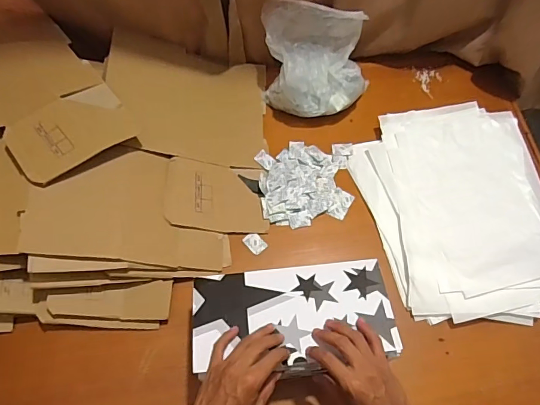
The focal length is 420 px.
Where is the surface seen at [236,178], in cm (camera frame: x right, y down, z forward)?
(-6.1, -4.2, 81.3)

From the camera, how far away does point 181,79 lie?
89.0 cm

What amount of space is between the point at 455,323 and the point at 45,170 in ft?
2.32

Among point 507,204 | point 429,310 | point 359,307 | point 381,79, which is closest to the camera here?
point 359,307

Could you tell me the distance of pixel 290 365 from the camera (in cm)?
54.6

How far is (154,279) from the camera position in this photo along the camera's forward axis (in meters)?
0.71

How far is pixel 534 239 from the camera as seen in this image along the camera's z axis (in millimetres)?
739

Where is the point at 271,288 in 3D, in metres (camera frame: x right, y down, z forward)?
(0.004, 0.128, 0.618)

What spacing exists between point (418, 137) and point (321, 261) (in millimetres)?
325

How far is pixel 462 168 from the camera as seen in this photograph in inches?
32.17

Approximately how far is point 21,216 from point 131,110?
0.854 ft

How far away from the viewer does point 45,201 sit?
0.68m

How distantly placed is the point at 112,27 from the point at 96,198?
1.236ft

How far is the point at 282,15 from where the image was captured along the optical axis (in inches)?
32.02

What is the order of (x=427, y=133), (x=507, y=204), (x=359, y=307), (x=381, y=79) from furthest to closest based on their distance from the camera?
(x=381, y=79)
(x=427, y=133)
(x=507, y=204)
(x=359, y=307)

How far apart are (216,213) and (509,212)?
538 millimetres

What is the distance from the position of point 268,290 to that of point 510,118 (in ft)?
2.08

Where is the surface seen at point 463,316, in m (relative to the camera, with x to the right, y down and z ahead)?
(0.321, 0.189, 0.675)

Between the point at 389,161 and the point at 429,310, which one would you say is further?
the point at 389,161

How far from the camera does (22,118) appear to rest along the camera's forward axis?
2.415 feet

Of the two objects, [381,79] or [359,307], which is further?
[381,79]

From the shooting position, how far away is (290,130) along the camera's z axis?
89.1cm

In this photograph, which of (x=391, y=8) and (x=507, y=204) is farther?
(x=391, y=8)
